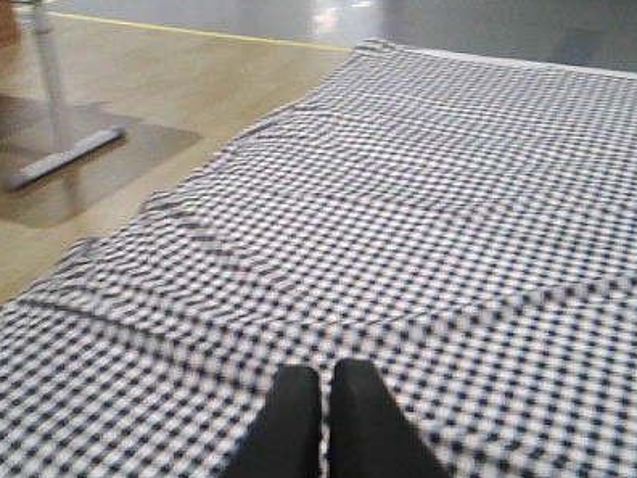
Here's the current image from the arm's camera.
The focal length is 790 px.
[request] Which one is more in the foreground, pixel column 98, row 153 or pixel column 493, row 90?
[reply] pixel column 493, row 90
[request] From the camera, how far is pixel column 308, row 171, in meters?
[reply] 1.27
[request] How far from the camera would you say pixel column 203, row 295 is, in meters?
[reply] 0.95
